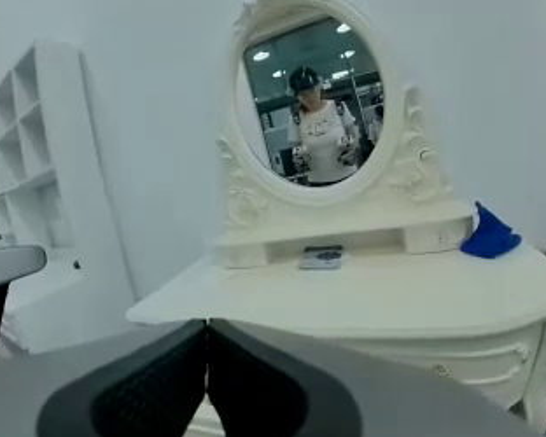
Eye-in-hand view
<question>Can you tell how far the surface at x=233, y=229 is from the camera?</question>
<answer>It's 918 millimetres away.</answer>
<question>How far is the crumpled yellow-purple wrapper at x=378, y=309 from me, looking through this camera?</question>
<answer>This image doesn't seem to have a crumpled yellow-purple wrapper in it.</answer>
<question>How far does the surface at x=370, y=138 lie from the point of view of this shot?</question>
<answer>About 760 millimetres from the camera.</answer>
